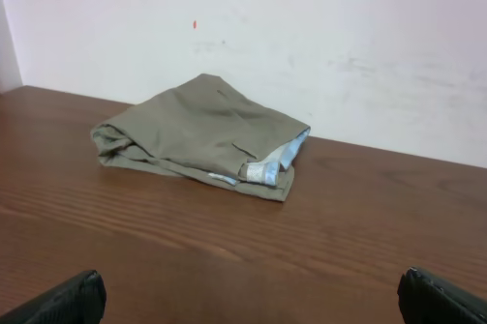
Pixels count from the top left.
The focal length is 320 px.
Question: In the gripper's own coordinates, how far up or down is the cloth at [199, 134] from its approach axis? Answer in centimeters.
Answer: Down: 8.4 centimeters.

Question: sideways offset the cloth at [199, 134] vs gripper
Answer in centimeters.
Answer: Left: 8.1 centimeters.

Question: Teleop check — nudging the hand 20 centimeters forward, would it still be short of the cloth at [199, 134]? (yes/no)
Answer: Yes.

